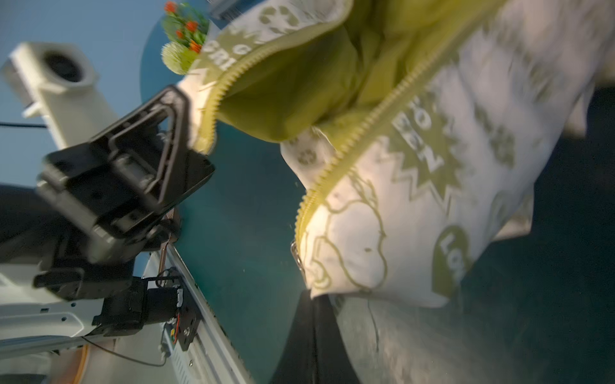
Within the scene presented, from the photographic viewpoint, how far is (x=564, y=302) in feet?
0.480

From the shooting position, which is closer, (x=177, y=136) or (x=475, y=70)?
(x=475, y=70)

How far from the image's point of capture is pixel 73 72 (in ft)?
0.513

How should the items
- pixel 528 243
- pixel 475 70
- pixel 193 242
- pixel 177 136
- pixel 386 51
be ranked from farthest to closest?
pixel 193 242 → pixel 386 51 → pixel 528 243 → pixel 177 136 → pixel 475 70

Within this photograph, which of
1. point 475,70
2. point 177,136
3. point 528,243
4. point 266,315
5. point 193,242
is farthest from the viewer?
point 193,242

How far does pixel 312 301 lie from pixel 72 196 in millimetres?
161

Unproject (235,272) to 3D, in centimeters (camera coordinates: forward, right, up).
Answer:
(39.2, -13.5, -16.3)

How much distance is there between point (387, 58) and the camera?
0.678 ft

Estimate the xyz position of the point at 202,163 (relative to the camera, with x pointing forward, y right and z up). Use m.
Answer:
(0.174, -0.086, 0.010)

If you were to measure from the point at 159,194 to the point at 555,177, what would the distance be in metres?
0.293

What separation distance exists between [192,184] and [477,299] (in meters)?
0.246

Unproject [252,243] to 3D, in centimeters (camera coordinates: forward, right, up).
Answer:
(38.4, -10.2, -11.1)

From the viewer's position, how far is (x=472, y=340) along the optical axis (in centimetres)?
17.0

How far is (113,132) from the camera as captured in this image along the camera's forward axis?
5.73 inches

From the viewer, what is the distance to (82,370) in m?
0.611

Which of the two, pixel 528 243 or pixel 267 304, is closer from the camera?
pixel 528 243

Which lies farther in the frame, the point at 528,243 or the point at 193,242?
the point at 193,242

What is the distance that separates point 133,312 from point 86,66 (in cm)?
39.3

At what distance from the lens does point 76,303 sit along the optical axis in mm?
322

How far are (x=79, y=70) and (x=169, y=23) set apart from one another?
46.9cm

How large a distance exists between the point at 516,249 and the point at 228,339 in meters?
0.404

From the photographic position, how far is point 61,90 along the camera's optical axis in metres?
0.150

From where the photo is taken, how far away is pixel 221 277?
415 millimetres
